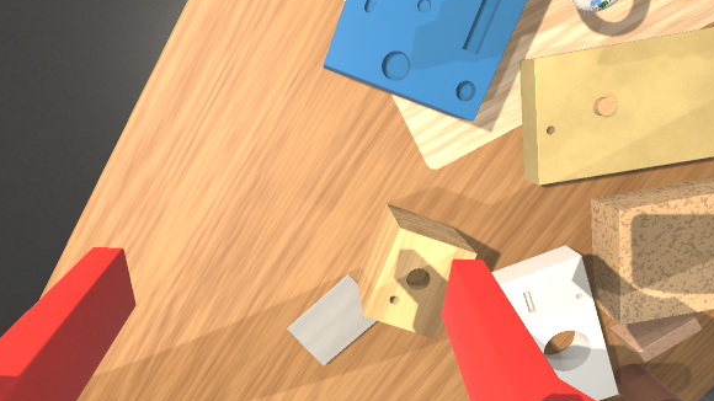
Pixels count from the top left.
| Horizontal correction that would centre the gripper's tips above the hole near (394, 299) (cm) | 12.1 |
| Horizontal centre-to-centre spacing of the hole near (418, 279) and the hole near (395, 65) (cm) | 15.5 |
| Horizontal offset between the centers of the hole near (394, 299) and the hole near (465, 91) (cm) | 16.1 |
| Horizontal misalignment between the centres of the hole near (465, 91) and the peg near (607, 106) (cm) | 11.5 |
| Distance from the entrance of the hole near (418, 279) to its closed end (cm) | 1.4 |
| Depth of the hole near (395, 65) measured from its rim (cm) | 0.7 |
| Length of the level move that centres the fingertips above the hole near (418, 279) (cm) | 11.8 |
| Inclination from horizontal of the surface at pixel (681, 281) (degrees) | 0 |
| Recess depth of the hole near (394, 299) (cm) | 1.1 |
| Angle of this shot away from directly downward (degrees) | 15 |
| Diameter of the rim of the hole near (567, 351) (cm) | 4.3 |
